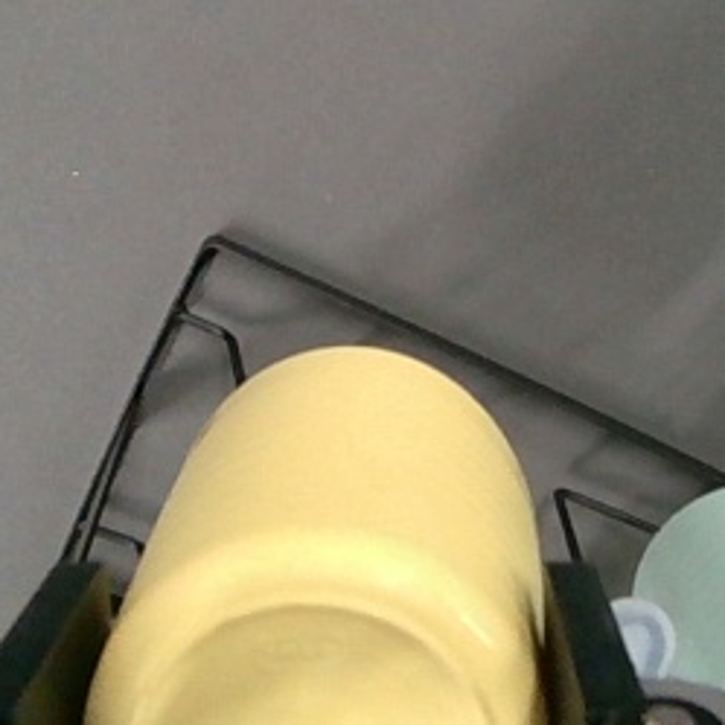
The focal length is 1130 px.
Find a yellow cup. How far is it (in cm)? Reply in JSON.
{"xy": [321, 668], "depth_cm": 13.0}
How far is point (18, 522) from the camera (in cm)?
37.6
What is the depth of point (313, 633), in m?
0.13
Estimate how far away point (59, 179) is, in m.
0.36
